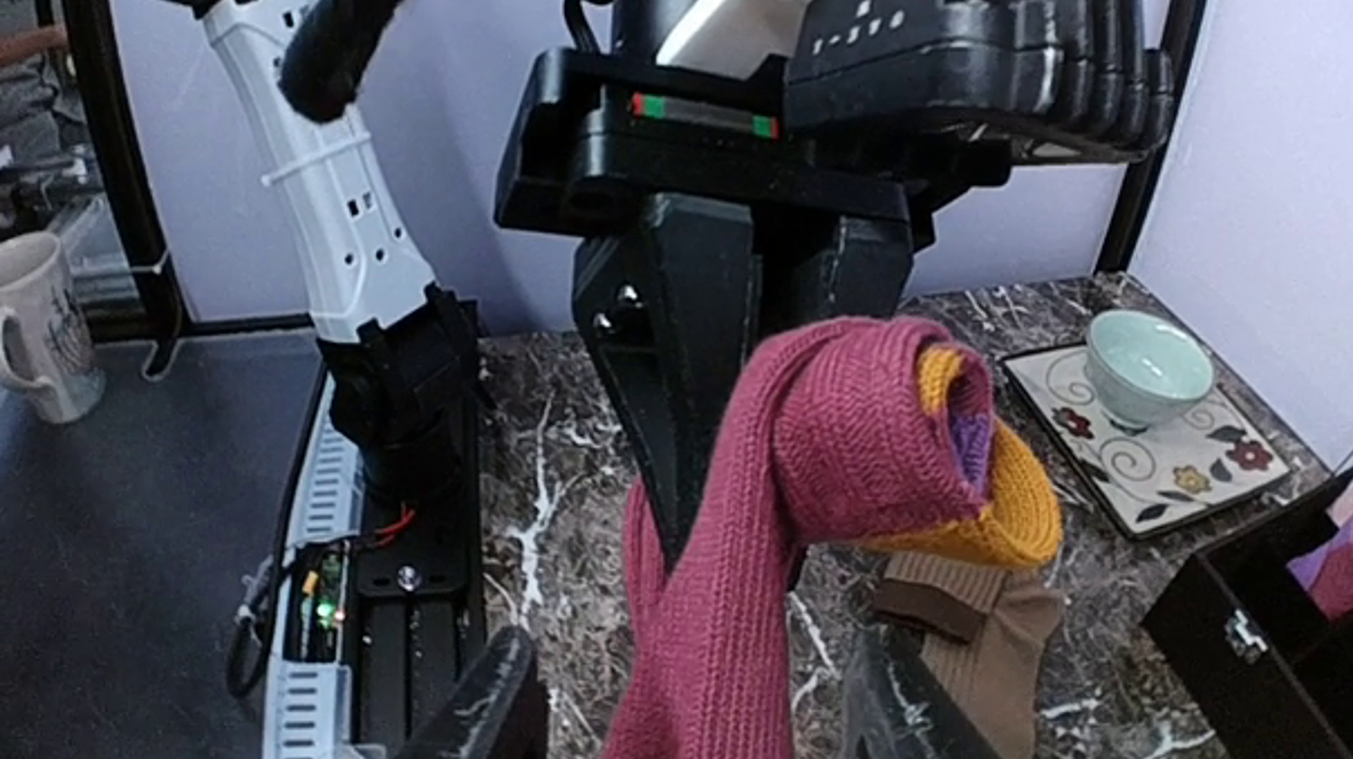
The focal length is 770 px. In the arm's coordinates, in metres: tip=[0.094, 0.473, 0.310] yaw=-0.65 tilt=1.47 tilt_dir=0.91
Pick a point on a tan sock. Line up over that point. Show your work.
Tan sock: pixel (988, 621)
Spot straight below the gripper: below the picture
Offset right in the picture ≈ 0.194 m
Offset up in the picture ≈ 0.189 m
Picture right, in the arm's axes = (cos(yaw), sin(yaw)) = (cos(-0.65), sin(-0.65)) = (0.796, -0.605)
Picture up, in the arm's axes = (-sin(yaw), cos(yaw)) = (0.605, 0.796)
Move = offset right * picture right + offset up * picture up = 0.194 * (0.796, -0.605) + 0.189 * (0.605, 0.796) = (0.269, 0.033) m
Target = tip + move = (0.094, 0.473) + (0.269, 0.033) = (0.363, 0.506) m
Length of the move = sqrt(0.269^2 + 0.033^2) = 0.271 m
Lined up before the move (within 0.02 m)? 0.271 >= 0.02, so no
